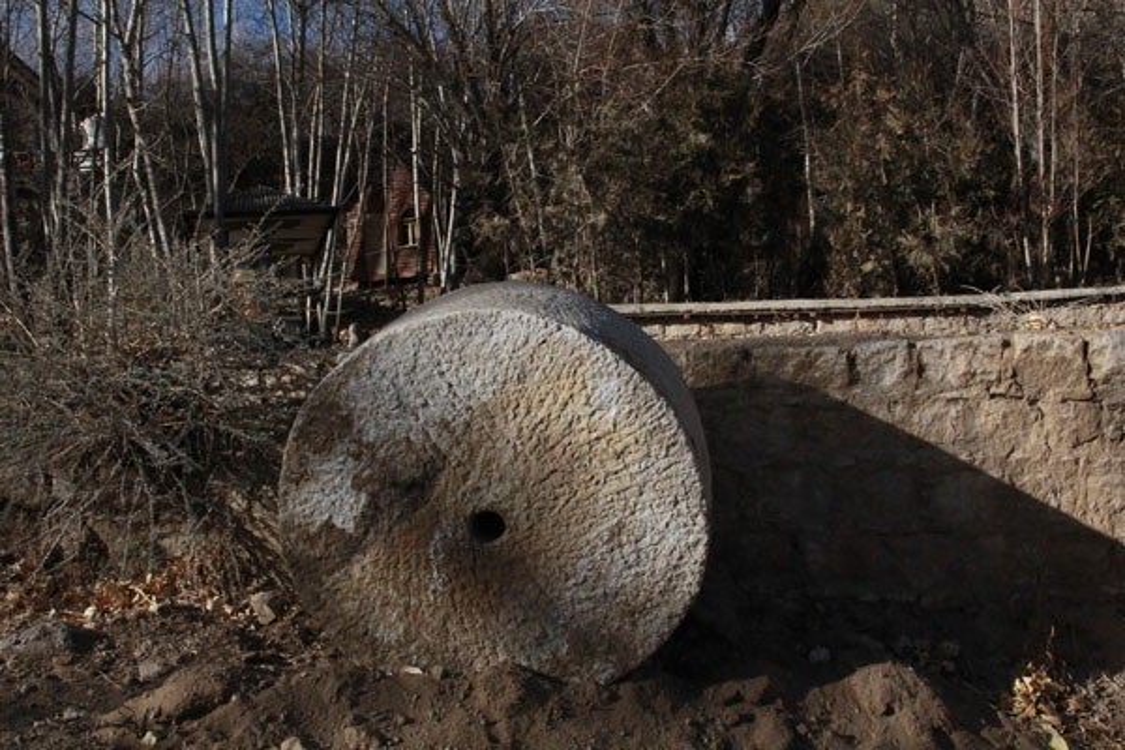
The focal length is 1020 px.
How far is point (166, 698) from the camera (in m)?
2.699
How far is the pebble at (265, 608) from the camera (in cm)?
343.3
